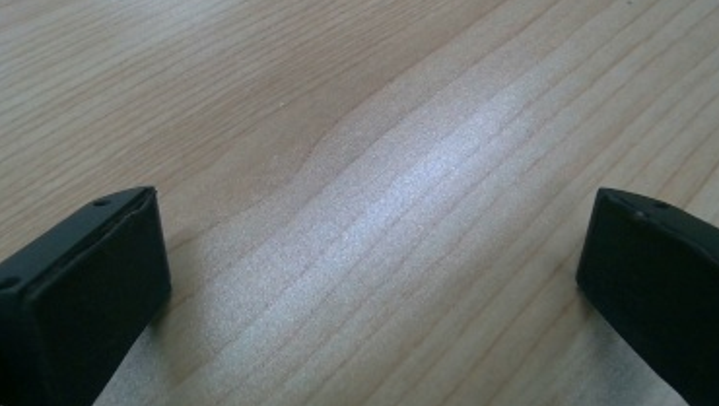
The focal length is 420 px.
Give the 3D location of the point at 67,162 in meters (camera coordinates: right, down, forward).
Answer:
(-0.075, -0.010, 0.105)

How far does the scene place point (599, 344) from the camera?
3.64 inches

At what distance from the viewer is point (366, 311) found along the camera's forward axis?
9.3cm

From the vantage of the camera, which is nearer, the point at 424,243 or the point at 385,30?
the point at 424,243

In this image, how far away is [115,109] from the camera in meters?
0.112

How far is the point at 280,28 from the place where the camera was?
0.411ft

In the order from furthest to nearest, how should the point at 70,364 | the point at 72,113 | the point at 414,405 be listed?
1. the point at 72,113
2. the point at 414,405
3. the point at 70,364

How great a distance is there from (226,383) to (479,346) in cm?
5.4

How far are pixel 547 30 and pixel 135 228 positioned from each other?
124 mm

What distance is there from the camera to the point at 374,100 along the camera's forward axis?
11.6 centimetres

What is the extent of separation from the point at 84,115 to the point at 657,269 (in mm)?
133

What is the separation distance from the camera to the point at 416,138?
4.39 inches

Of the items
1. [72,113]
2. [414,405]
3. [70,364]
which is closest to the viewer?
[70,364]

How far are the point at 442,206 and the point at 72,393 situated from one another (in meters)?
0.081

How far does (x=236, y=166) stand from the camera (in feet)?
0.349

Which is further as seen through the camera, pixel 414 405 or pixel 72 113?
pixel 72 113

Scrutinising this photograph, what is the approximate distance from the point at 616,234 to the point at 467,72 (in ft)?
0.207

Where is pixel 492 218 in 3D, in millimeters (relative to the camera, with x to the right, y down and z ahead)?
(32, 4, 103)

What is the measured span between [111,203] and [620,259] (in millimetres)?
91

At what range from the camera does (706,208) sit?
0.350ft

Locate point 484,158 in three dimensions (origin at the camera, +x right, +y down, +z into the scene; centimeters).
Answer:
(3.2, -1.1, 11.0)

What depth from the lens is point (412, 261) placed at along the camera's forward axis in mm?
98

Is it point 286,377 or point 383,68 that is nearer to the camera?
point 286,377
